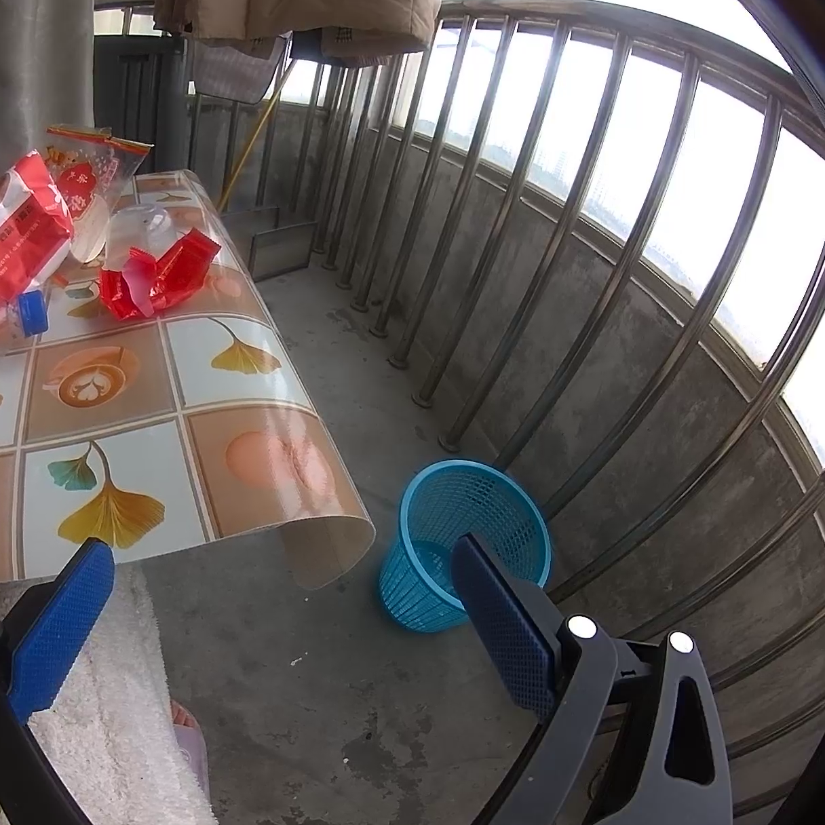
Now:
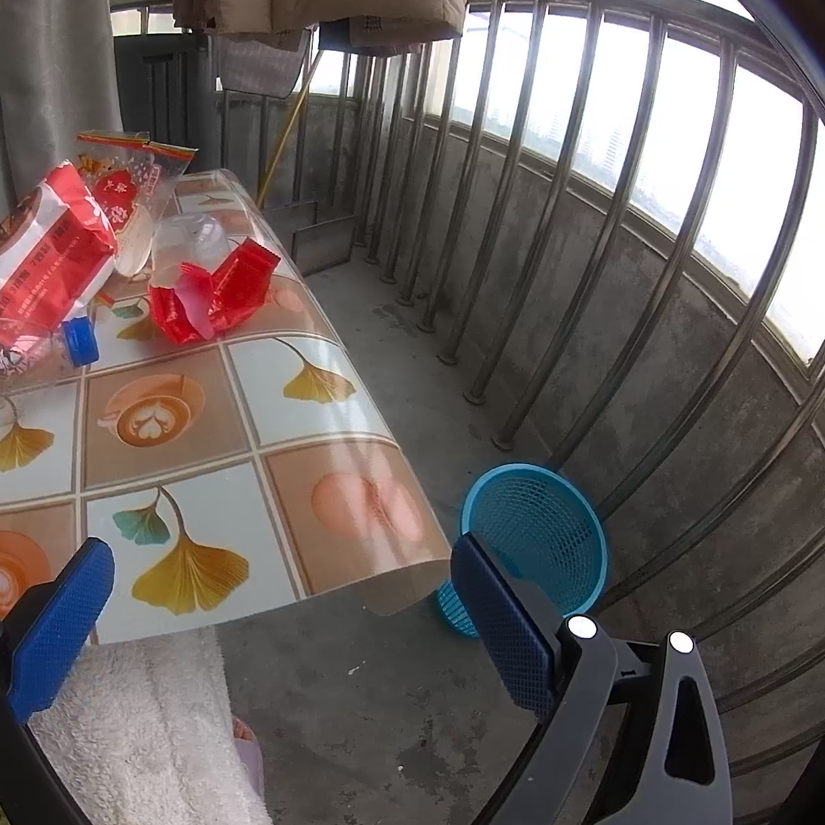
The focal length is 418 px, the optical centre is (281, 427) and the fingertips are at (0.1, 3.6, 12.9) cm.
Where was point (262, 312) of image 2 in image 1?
[200, 295]
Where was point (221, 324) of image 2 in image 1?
[161, 304]
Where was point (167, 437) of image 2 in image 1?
[102, 399]
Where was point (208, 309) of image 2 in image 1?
[150, 290]
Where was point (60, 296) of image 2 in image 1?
[19, 275]
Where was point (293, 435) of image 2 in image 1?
[216, 399]
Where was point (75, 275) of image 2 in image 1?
[33, 255]
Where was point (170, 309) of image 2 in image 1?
[117, 290]
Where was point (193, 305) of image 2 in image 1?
[137, 286]
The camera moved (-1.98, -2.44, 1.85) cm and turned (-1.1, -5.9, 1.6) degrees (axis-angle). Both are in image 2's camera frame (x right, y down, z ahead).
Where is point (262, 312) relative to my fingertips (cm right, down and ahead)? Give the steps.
Same point in image 1: (200, 295)
Lens distortion: too large to triangulate
Depth ≈ 30.8 cm
Right of the camera ≈ -1.5 cm
Down from the camera ≈ -8.7 cm
Offset = (right, down, depth) − fingertips = (-1.5, -8.7, 30.8) − (0.1, 3.6, 12.9) = (-1.6, -12.3, 17.9) cm
Between the fingers? no
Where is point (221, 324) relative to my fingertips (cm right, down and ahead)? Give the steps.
Same point in image 1: (161, 304)
Lens distortion: too large to triangulate
Depth ≈ 27.6 cm
Right of the camera ≈ -4.1 cm
Down from the camera ≈ -7.0 cm
Offset = (right, down, depth) − fingertips = (-4.1, -7.0, 27.6) − (0.1, 3.6, 12.9) = (-4.2, -10.6, 14.7) cm
Between the fingers? no
